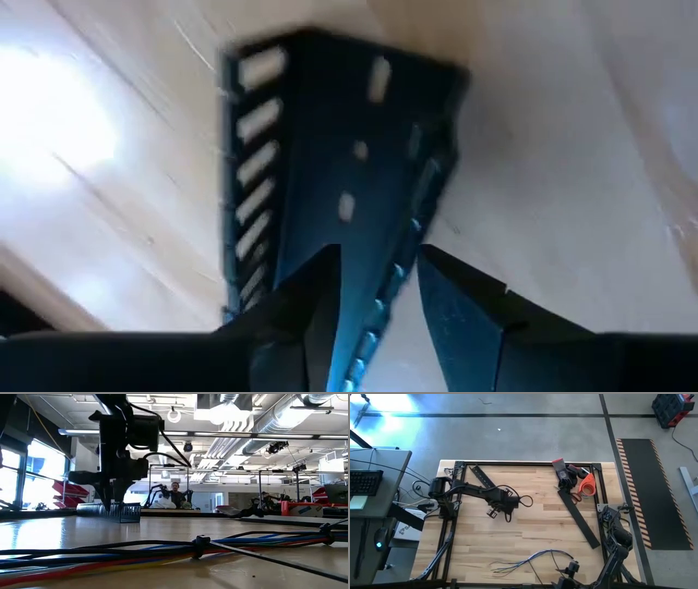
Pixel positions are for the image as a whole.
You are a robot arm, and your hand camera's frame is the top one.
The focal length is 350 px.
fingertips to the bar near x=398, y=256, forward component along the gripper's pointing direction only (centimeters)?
2.4 centimeters ahead.

